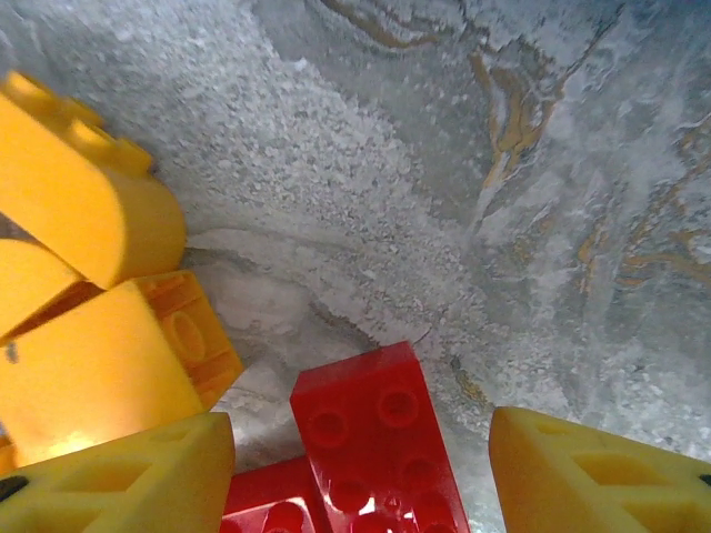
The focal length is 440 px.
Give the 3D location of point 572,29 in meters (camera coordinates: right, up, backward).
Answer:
(0.057, 0.063, -0.113)

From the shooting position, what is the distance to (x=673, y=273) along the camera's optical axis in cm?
11.7

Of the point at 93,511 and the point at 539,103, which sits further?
the point at 539,103

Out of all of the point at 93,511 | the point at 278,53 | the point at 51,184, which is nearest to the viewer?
the point at 93,511

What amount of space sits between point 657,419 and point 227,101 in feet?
0.48

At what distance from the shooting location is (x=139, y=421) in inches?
3.42

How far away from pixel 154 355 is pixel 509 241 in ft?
0.30

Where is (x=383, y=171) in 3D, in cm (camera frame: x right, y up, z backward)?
(0.7, 2.5, -11.5)

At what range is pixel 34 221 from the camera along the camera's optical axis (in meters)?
0.09

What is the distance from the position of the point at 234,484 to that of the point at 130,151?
89 millimetres

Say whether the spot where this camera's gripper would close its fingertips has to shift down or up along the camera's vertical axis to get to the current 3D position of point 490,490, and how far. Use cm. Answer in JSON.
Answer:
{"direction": "down", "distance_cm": 2.8}

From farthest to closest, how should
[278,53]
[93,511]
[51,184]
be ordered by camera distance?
[278,53] > [51,184] > [93,511]

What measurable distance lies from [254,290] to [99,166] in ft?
0.15

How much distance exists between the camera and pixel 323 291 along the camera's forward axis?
0.12 metres

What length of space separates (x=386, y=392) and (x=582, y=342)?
60 millimetres

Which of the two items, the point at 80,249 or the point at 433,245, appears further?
the point at 433,245

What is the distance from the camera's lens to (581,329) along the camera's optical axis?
118 millimetres

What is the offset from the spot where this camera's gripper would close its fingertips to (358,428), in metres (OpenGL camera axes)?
(-0.001, -0.001, -0.005)

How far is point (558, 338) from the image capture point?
0.389 ft

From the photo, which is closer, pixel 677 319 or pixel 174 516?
pixel 174 516

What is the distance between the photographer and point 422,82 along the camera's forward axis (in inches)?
4.48

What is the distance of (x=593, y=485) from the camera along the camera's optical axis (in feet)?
0.20

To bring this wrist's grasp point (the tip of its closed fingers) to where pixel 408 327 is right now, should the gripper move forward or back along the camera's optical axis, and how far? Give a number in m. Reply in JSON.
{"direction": "forward", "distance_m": 0.025}

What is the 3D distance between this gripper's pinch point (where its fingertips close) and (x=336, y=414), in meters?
0.008

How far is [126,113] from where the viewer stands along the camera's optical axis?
11.4 cm

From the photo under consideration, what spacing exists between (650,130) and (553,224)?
1.41 inches

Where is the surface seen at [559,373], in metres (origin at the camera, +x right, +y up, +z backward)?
(0.056, -0.029, -0.119)
